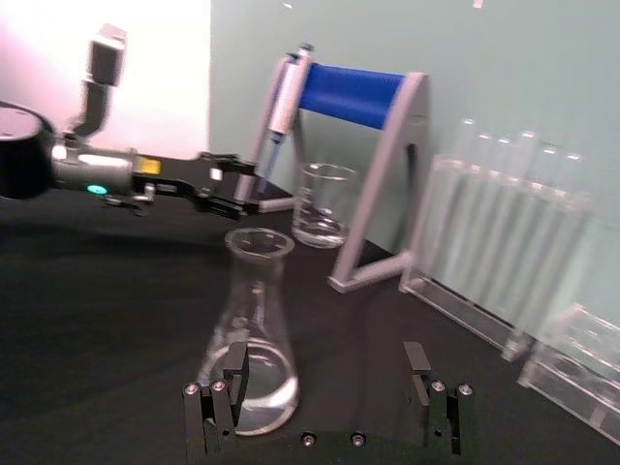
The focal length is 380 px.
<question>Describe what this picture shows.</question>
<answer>A robot arm reaches toward a pipette on a blue and grey stand, with a conical flask, a beaker and a rack of test tubes on a black tabletop, seen from above another gripper's fingers.</answer>
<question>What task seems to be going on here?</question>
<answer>Robotic handling of a pipette</answer>
<question>how far away is the point at (242, 267) from the camera in this shot
In cm, please.</question>
<answer>About 25.7 centimetres.</answer>
<question>Pick the farther one: the point at (598, 436) or the flask seen at (253, 330).</question>
<answer>The point at (598, 436), it's more distant.</answer>
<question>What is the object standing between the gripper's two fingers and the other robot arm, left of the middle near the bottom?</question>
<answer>A glass conical flask</answer>
